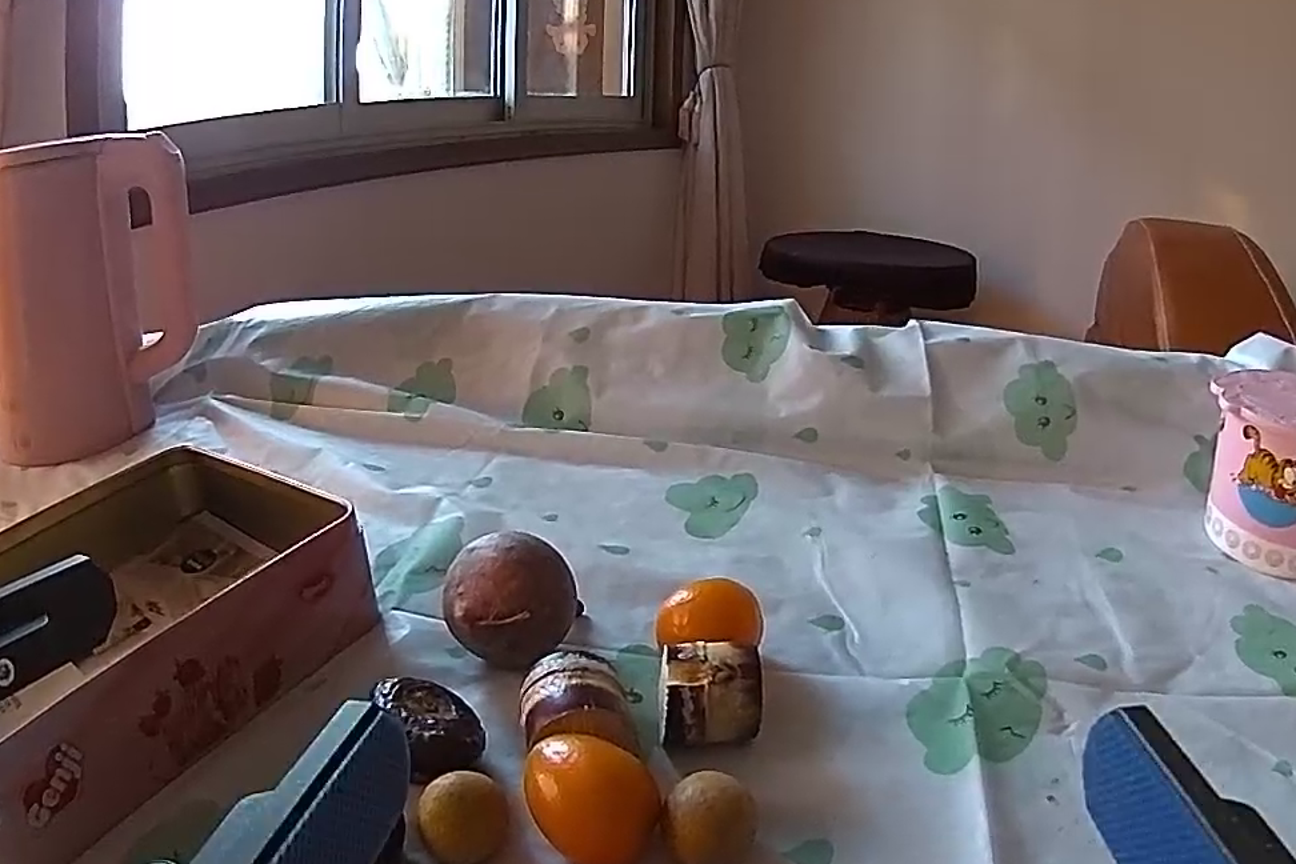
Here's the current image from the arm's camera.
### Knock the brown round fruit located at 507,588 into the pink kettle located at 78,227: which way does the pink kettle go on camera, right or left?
left

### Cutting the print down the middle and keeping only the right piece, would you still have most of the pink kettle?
no

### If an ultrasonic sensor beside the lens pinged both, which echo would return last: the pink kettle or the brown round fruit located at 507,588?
the pink kettle

